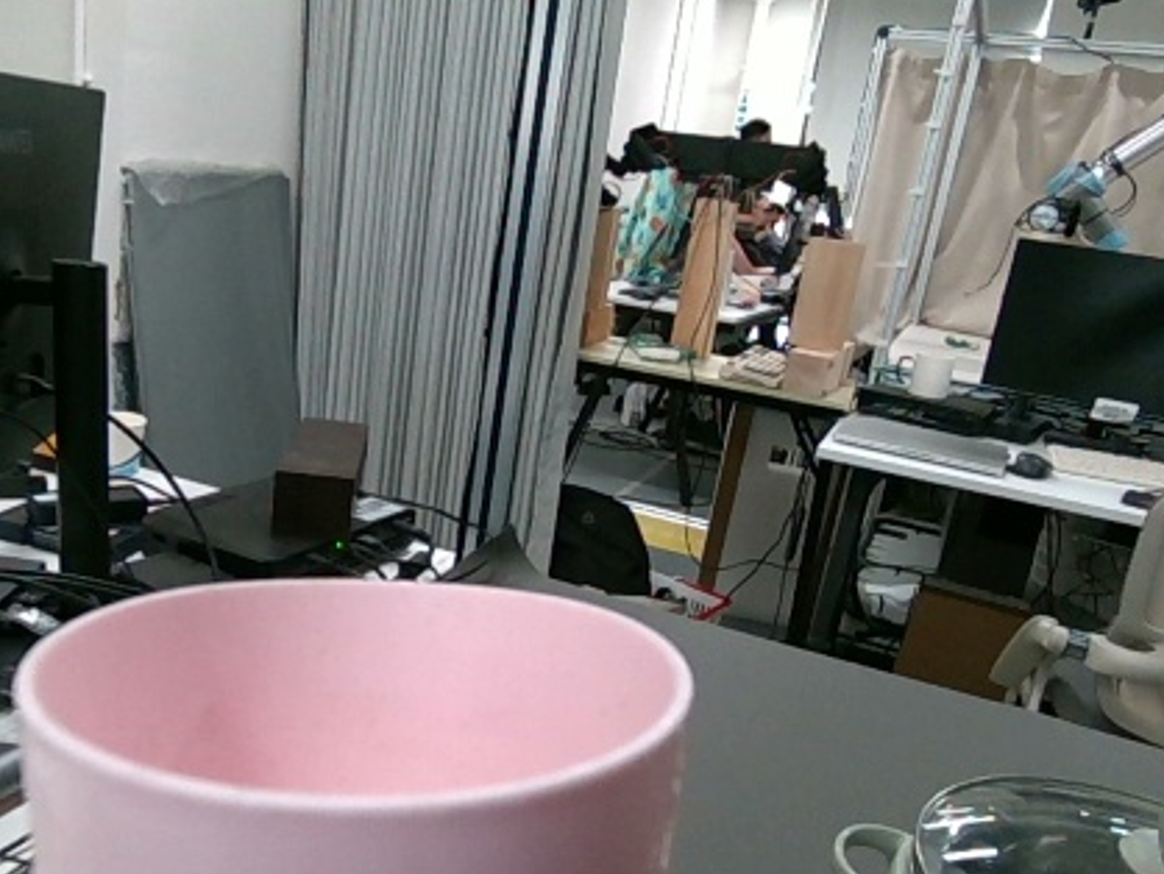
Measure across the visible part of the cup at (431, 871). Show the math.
Actual span ~ 5.7 cm
Edges: (34, 871), (666, 871)
Span in the image = 666 - 34 = 632 px
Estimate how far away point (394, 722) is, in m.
0.14
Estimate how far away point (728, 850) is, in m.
0.75
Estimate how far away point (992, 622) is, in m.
2.53
